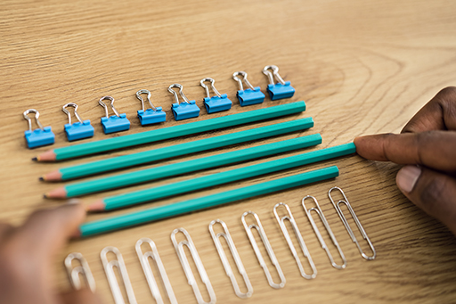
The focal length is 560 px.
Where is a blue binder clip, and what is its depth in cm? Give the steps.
Pixel: (37, 133)
Edges: (27, 110), (44, 144)
Size in the image = √((44 - 27)² + (144 - 110)²) = 38 px
Actual size ≈ 2.3 cm
Distance from the camera = focal length × actual size / size in the image = 560 × 2.3 / 38 = 33.9 cm
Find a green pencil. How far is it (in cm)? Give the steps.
Pixel: (183, 168)
Edges: (44, 195), (320, 139)
Size in the image = √((320 - 44)² + (195 - 139)²) = 282 px
Actual size ≈ 17.2 cm
Distance from the camera = focal length × actual size / size in the image = 560 × 17.2 / 282 = 34.2 cm
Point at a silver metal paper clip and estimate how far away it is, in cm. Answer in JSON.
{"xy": [118, 290], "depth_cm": 31.1}
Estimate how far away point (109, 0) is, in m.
0.409
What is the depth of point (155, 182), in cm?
34.3
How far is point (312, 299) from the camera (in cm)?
32.3
